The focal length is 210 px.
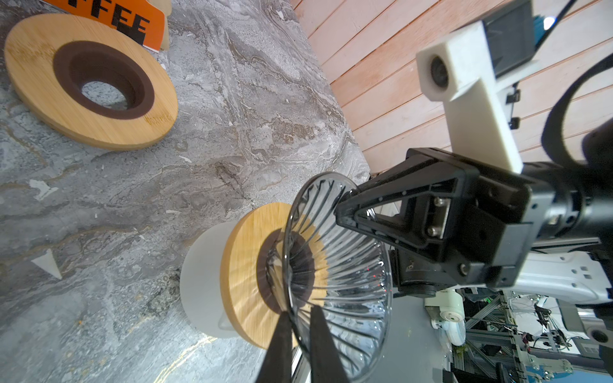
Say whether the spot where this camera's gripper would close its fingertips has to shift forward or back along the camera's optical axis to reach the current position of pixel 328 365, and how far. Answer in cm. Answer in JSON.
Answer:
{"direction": "back", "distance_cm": 3.1}

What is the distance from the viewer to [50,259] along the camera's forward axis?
0.474ft

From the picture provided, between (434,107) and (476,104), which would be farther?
(434,107)

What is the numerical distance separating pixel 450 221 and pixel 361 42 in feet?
1.713

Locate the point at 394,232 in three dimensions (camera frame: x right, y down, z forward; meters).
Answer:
(0.071, 0.025, 0.161)

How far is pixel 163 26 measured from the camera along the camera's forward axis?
21.1 centimetres

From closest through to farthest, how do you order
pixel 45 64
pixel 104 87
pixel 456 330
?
pixel 45 64 → pixel 104 87 → pixel 456 330

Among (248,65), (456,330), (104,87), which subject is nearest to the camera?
(104,87)

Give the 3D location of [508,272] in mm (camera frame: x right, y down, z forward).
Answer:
(123, 41, 126)

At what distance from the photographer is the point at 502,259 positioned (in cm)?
12.3

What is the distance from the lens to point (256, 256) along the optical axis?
14.5cm

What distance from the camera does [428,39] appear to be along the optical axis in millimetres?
461

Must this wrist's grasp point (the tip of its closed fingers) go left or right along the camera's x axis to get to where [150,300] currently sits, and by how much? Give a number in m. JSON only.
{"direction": "left", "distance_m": 0.124}

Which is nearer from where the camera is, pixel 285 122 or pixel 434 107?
pixel 285 122

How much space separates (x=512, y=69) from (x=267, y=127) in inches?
10.71

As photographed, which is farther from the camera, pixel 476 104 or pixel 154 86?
pixel 154 86

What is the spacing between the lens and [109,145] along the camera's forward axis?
163 mm

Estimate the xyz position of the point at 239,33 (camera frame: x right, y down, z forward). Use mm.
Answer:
(-95, -238, 334)

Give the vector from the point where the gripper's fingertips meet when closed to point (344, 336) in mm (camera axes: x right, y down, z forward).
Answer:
(29, 34, 45)

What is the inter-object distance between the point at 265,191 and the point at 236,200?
1.90 inches

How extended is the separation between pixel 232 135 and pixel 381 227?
8.33 inches

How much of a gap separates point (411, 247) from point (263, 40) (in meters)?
0.391

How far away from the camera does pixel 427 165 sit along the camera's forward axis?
0.523ft

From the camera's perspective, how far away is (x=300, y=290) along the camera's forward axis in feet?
0.500

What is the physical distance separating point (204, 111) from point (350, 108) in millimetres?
451

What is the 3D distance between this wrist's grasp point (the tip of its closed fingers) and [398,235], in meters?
0.103

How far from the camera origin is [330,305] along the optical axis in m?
0.154
